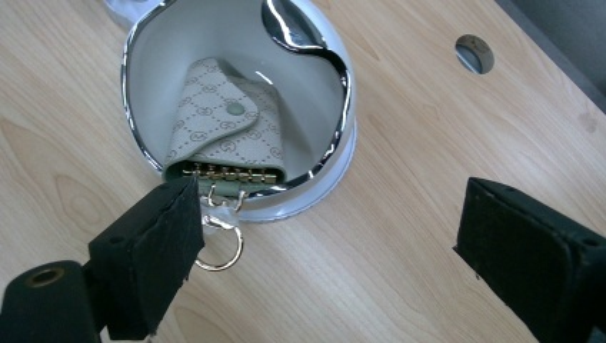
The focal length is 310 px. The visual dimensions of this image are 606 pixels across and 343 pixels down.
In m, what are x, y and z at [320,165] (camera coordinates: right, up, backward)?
(0.010, 0.003, -0.166)

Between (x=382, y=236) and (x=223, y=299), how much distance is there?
135 mm

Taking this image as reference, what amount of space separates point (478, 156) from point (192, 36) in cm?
27.8

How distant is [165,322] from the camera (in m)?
0.211

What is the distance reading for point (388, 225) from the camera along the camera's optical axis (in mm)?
266

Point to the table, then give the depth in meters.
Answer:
(399, 242), 0.265 meters

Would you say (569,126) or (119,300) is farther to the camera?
(569,126)

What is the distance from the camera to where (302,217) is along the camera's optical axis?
250 mm

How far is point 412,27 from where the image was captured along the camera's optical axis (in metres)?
0.331

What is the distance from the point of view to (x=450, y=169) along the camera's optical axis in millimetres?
296

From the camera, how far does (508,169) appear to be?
312 mm

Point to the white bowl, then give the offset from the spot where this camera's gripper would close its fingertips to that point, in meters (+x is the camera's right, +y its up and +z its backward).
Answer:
[325, 186], offset (0.009, -0.006, -0.134)

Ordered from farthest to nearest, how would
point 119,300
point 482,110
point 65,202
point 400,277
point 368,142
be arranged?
point 482,110 → point 368,142 → point 400,277 → point 65,202 → point 119,300

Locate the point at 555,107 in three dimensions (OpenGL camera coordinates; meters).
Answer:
(0.287, 0.072, -0.350)

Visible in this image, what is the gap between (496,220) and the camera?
0.079 m

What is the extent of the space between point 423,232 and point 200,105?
0.691 feet

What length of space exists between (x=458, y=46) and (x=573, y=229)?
0.333m

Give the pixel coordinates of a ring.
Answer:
[217,247]

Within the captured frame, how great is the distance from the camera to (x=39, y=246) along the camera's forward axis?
206 millimetres

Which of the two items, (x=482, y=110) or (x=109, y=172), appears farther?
(x=482, y=110)
